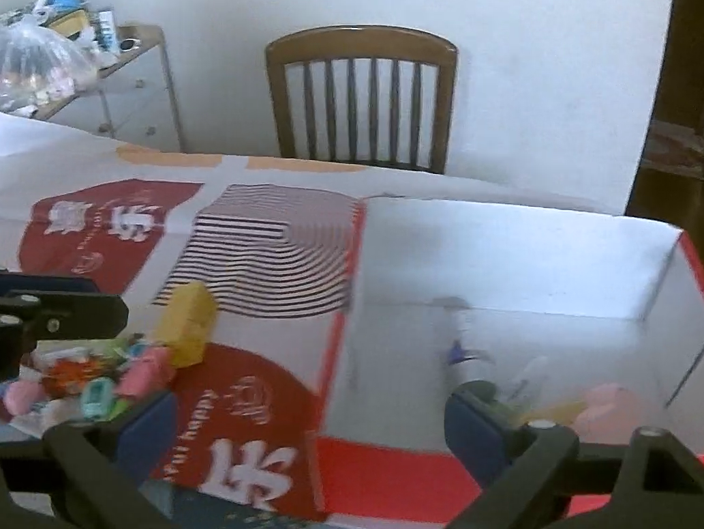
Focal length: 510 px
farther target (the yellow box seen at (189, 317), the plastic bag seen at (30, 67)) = The plastic bag.
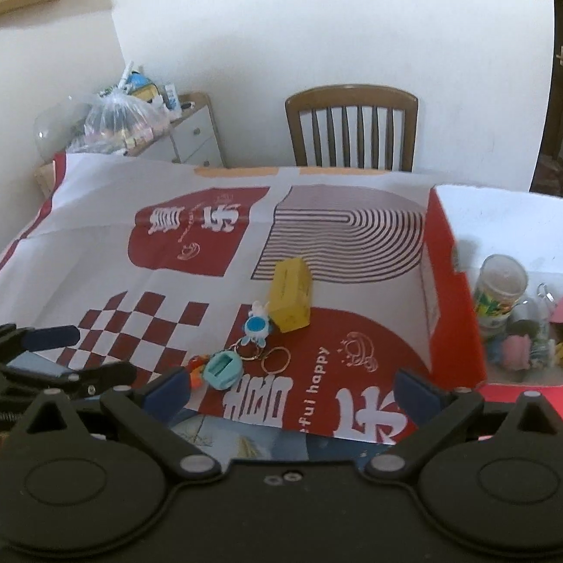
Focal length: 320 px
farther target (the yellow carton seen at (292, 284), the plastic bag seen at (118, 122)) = The plastic bag.
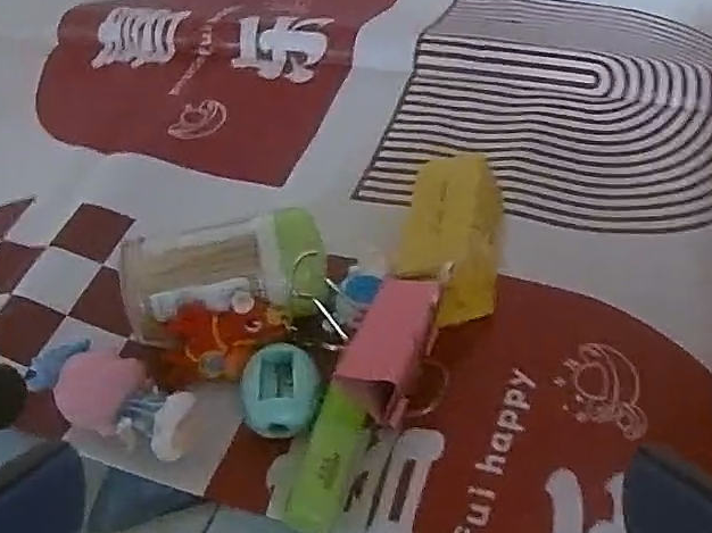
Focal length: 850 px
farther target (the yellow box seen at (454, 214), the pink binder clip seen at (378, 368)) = The yellow box.
